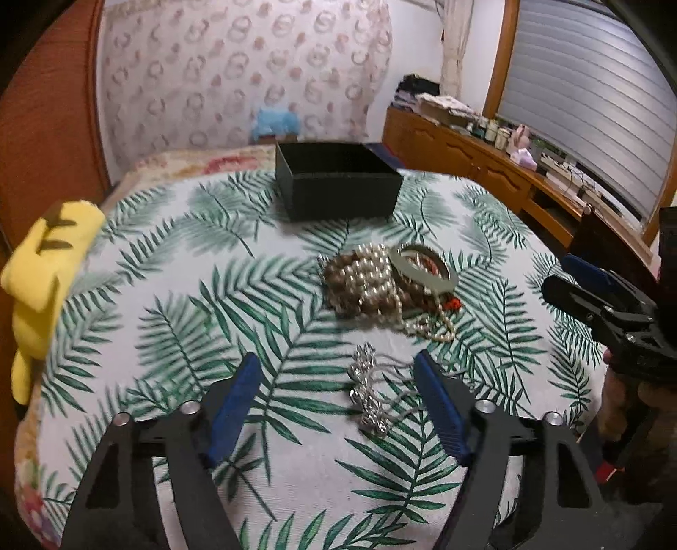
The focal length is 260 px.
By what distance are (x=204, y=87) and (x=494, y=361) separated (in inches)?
87.01

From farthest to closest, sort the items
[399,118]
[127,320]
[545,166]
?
1. [399,118]
2. [545,166]
3. [127,320]

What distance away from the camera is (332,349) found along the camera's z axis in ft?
0.586

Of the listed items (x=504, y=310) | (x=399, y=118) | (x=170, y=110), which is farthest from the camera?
(x=399, y=118)

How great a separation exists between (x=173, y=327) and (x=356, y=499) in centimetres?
17.3

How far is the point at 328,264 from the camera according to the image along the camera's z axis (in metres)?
0.219

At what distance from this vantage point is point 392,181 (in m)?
0.269

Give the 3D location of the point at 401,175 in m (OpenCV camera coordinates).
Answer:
(0.071, -0.127, 0.270)

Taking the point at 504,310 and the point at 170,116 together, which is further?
the point at 170,116

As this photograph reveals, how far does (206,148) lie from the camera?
5.476ft

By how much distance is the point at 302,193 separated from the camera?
24.7 cm

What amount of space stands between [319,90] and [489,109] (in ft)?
4.422

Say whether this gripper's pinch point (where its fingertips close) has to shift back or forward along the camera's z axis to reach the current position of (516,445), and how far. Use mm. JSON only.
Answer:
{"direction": "back", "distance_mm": 74}

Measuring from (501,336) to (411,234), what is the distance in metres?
0.153

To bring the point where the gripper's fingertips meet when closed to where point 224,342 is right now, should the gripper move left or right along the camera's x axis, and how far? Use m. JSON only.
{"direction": "left", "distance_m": 0.080}

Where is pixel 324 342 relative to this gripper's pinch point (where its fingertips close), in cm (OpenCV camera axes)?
(-0.9, 0.4, 5.1)

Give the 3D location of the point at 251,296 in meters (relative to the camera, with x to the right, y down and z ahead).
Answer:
(-0.069, 0.007, 0.201)

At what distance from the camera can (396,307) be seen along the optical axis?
0.192 metres

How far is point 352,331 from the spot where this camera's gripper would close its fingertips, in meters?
0.062

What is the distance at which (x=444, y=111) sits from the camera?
1373 mm

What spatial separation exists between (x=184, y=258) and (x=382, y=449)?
0.232 metres

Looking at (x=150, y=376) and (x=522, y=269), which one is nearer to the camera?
(x=150, y=376)

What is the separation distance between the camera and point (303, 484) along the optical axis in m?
0.114

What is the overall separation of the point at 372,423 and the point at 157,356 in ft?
0.510

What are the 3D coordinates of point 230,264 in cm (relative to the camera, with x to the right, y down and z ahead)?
(-9.8, -2.2, 22.2)

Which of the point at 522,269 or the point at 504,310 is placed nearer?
the point at 504,310

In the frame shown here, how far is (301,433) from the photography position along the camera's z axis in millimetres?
136
